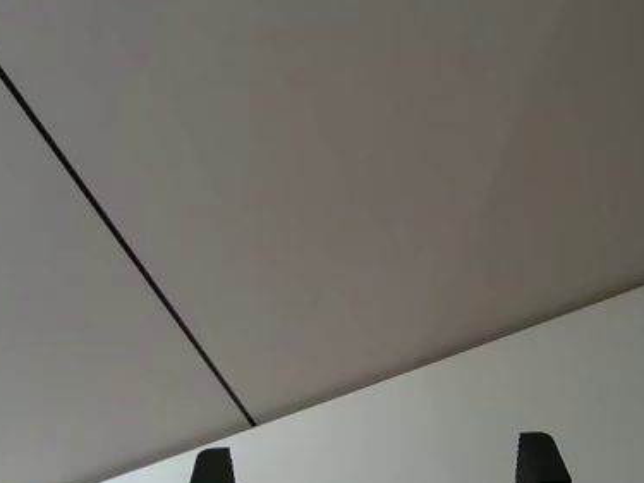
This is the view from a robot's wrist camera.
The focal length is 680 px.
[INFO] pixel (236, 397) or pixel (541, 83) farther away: Pixel (236, 397).
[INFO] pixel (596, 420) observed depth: 45.5 centimeters.
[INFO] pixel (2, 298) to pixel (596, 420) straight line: 44.1 centimeters.
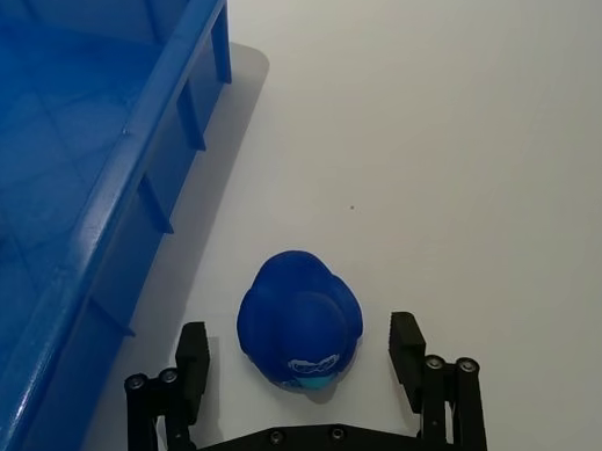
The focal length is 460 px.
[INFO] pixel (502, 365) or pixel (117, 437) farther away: Pixel (502, 365).
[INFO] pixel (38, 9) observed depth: 24.4 centimeters.
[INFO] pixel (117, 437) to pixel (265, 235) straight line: 10.0 centimeters.
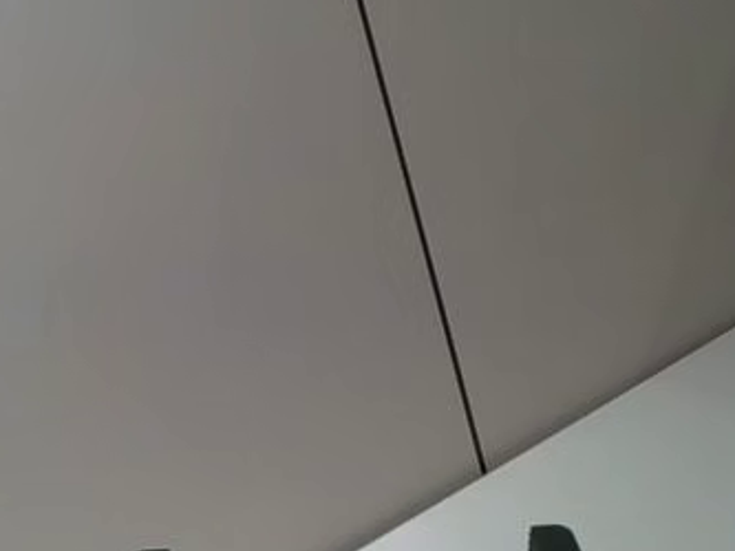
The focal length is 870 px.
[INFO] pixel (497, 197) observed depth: 59.5 centimeters.
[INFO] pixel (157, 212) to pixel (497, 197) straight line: 23.5 centimeters.
